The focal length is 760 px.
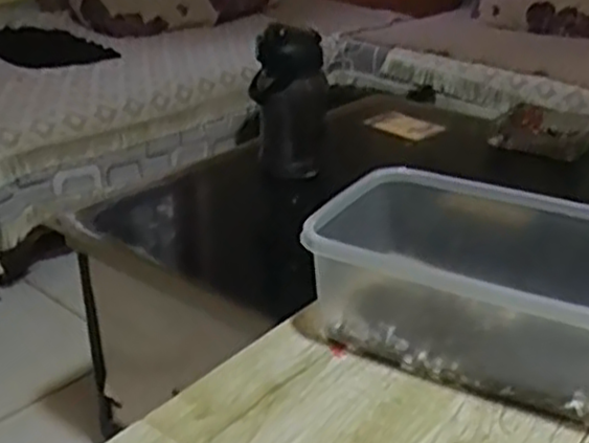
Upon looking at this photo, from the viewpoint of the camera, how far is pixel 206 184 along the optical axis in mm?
1135

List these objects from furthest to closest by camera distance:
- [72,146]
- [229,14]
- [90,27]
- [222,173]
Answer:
[229,14] > [90,27] > [72,146] > [222,173]

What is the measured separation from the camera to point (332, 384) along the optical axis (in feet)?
1.727

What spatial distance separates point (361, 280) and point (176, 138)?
3.719ft

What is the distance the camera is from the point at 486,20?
209.4cm

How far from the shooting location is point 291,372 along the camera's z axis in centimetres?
54.1

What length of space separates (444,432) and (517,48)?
172.0 centimetres

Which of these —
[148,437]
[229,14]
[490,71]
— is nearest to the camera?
[148,437]

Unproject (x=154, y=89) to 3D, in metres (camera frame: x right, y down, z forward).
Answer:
(-0.305, -0.287, 1.654)

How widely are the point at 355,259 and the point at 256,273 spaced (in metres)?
0.678

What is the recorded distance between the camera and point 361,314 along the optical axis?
1.876ft

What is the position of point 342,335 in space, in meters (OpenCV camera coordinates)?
(0.036, 0.085, 0.569)

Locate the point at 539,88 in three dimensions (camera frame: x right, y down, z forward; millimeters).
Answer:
(547, -297, 1671)

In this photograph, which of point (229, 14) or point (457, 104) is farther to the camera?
point (229, 14)

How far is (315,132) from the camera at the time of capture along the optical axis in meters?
1.082

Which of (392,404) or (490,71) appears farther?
(490,71)

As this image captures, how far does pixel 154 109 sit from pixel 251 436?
1.241 meters

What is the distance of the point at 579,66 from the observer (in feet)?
6.189

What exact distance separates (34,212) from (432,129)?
2.497 feet

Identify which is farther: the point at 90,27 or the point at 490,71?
the point at 90,27

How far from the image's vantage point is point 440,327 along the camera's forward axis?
0.572 m

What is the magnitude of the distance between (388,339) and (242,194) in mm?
630

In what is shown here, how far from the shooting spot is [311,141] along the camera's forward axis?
1084 millimetres
